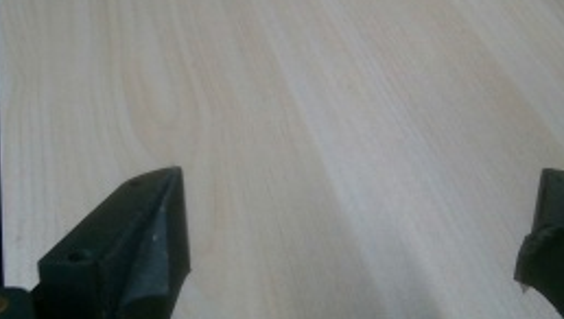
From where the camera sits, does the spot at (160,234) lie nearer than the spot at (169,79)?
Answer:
yes
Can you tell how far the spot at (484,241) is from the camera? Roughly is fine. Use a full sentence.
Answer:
The camera is separated from the spot at (484,241) by 15 centimeters.
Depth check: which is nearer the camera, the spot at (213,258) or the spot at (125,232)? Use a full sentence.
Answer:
In the comparison between the spot at (213,258) and the spot at (125,232), the closer to the camera is the spot at (125,232).
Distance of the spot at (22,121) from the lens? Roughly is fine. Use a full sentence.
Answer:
Seen from the camera, the spot at (22,121) lies at a depth of 19 centimeters.
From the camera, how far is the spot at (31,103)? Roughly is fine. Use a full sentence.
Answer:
The image puts the spot at (31,103) at a depth of 19 centimeters.
